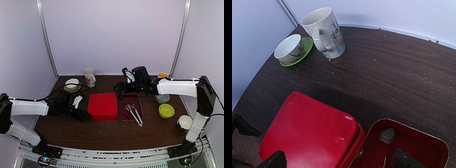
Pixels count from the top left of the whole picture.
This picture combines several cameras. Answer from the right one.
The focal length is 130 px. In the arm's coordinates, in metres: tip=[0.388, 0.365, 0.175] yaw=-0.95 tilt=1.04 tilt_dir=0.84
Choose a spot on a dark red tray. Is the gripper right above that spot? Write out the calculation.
Dark red tray: pixel (437, 146)
Going straight down, the gripper lands at: (368, 161)
Offset right in the picture ≈ 0.140 m
Offset up in the picture ≈ 0.002 m
Picture right, in the arm's axes = (cos(yaw), sin(yaw)) = (cos(-0.95), sin(-0.95)) = (0.582, -0.813)
Picture up, in the arm's axes = (-sin(yaw), cos(yaw)) = (0.813, 0.582)
Move = offset right × picture right + offset up × picture up = 0.140 × (0.582, -0.813) + 0.002 × (0.813, 0.582) = (0.083, -0.113) m
Goal = tip + move = (0.388, 0.365) + (0.083, -0.113) = (0.471, 0.252) m
Length of the move = √(0.083² + (-0.113)²) = 0.140 m
Lined up (within 0.02 m)? 0.140 ≥ 0.02, so no
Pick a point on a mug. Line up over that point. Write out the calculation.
Mug: pixel (325, 32)
Going straight down, the gripper lands at: (368, 161)
Offset right in the picture ≈ -0.048 m
Offset up in the picture ≈ 0.280 m
Picture right, in the arm's axes = (cos(yaw), sin(yaw)) = (cos(-0.95), sin(-0.95)) = (0.582, -0.813)
Picture up, in the arm's axes = (-sin(yaw), cos(yaw)) = (0.813, 0.582)
Move = offset right × picture right + offset up × picture up = -0.048 × (0.582, -0.813) + 0.280 × (0.813, 0.582) = (0.200, 0.202) m
Goal = tip + move = (0.388, 0.365) + (0.200, 0.202) = (0.588, 0.567) m
Length of the move = √(0.200² + 0.202²) = 0.284 m
Lined up already (within 0.02 m)? 0.284 ≥ 0.02, so no
